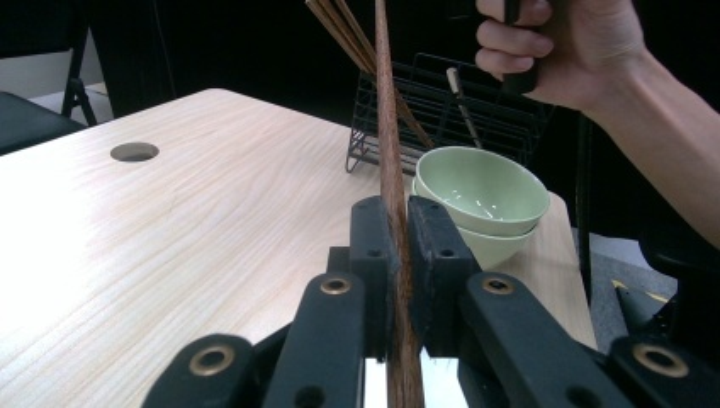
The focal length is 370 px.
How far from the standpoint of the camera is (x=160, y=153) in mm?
436

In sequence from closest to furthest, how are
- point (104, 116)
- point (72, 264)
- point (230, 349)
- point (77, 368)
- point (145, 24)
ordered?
point (230, 349), point (77, 368), point (72, 264), point (145, 24), point (104, 116)

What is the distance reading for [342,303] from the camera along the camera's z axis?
0.065 meters

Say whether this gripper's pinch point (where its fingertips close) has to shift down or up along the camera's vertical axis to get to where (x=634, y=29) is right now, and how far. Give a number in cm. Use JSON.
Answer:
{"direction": "up", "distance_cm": 12.1}

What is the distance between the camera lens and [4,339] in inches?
9.04

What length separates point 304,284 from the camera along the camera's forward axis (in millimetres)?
310

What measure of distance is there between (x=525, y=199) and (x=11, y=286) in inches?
16.67

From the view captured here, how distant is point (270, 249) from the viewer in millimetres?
338

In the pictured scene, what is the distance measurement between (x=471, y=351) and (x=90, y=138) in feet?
1.689

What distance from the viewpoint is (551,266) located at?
1.288ft

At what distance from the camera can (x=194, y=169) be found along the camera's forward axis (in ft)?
1.384

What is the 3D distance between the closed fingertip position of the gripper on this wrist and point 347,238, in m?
0.256

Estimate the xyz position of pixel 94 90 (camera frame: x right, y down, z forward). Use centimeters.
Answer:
(-118.1, -50.0, 161.7)

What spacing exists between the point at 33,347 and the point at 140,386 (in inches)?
2.93

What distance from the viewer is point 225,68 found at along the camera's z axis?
1354 mm

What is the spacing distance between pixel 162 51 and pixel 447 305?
160.4 centimetres

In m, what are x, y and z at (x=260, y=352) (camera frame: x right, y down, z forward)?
(-0.017, 0.026, 0.064)

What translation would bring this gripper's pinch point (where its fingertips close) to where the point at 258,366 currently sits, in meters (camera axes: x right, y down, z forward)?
(-0.026, 0.019, -0.053)

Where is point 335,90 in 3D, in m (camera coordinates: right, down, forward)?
(-0.085, -0.375, 1.225)

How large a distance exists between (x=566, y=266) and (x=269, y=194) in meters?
0.334

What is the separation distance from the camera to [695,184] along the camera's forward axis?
280mm

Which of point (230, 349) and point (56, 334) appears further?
point (56, 334)

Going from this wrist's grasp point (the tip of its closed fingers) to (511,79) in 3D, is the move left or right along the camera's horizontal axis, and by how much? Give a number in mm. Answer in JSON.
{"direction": "right", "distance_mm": 101}

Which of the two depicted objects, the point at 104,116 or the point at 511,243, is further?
the point at 104,116

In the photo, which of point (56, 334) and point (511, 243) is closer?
point (56, 334)

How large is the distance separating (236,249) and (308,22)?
3.340ft

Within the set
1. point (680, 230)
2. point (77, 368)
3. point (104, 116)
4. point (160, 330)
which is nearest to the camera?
point (77, 368)
